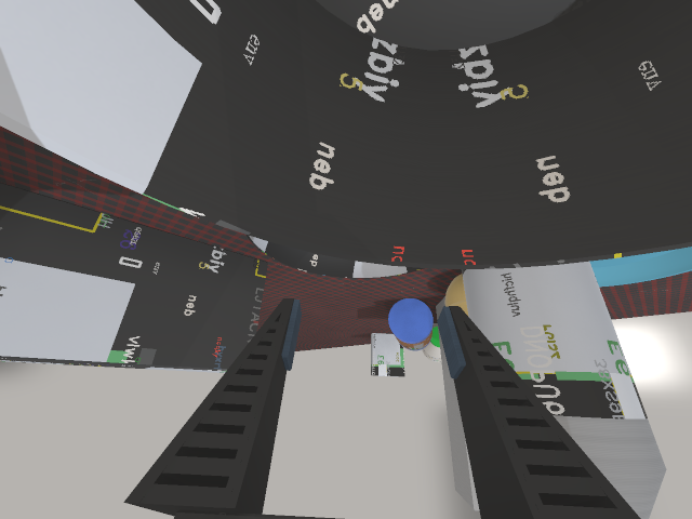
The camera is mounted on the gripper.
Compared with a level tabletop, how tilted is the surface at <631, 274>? About 55 degrees
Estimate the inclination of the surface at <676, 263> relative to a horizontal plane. About 54 degrees
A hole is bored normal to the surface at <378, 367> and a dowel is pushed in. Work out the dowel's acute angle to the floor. About 0 degrees
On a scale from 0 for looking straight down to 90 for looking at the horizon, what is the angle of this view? About 65 degrees
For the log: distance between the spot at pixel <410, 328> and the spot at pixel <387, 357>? About 252 millimetres
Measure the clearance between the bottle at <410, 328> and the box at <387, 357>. About 130 millimetres
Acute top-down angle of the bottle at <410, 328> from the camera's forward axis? About 16 degrees
